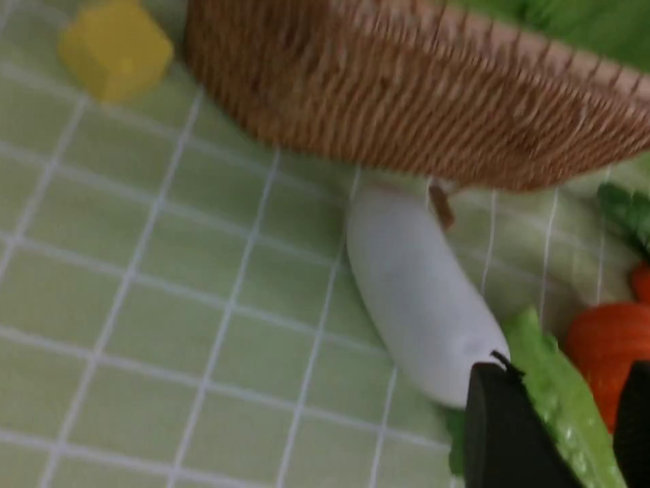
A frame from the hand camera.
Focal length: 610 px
Please determine how far apart the radish at <414, 298> and the cucumber at <552, 387> are. Answer: 9.0 cm.
Hey, which is nearer the camera, the surface at <379, 51> or the radish at <414, 298>? Answer: The surface at <379, 51>.
Estimate the camera's range to the cucumber at <552, 387>. Answer: 31.1 cm.
distance from camera to the surface at <325, 91>? Answer: 26.6 cm.
Roughly how far is the surface at <365, 334> from the surface at <182, 372> in the actual scene? Answer: 9.9 cm.
closest to cam between the surface at <365, 334> and the surface at <487, 93>? Answer: The surface at <487, 93>.
